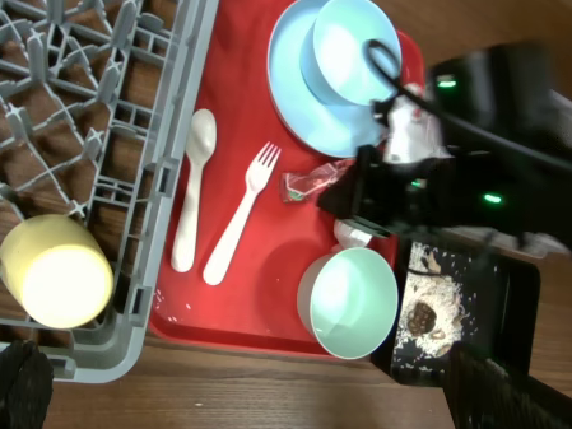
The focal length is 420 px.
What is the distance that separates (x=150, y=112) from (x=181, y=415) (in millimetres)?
293

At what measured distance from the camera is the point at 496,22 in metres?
0.64

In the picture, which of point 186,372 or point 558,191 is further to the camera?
point 186,372

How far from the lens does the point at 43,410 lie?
3.52 inches

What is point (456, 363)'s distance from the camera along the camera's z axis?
94 mm

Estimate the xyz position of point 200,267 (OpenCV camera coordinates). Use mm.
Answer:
(-85, 53, 404)

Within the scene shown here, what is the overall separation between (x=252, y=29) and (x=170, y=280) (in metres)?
0.28

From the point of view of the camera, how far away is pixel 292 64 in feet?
1.50

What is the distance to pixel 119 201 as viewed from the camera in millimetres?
357

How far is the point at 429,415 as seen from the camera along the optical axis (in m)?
0.56

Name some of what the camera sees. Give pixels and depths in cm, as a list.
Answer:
- pale blue bowl [357, 45]: 48.5 cm

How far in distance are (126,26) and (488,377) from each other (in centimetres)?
36.8

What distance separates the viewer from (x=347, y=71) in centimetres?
49.5

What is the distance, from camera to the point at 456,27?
596mm

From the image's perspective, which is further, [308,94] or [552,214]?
[308,94]

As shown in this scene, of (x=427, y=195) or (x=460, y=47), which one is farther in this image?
(x=460, y=47)

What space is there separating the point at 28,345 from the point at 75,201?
0.28 m

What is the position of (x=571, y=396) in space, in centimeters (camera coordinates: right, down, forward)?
(46.6, 30.0, 71.7)
